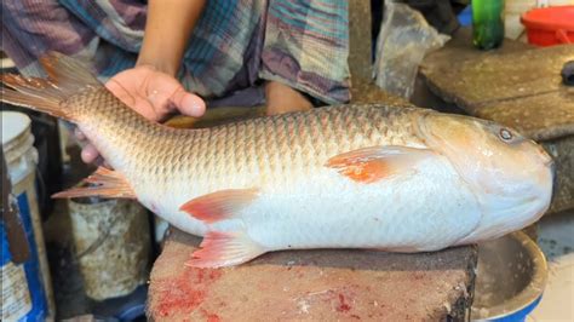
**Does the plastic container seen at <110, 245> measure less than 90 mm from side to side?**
No.

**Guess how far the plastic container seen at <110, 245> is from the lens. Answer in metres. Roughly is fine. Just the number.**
2.14

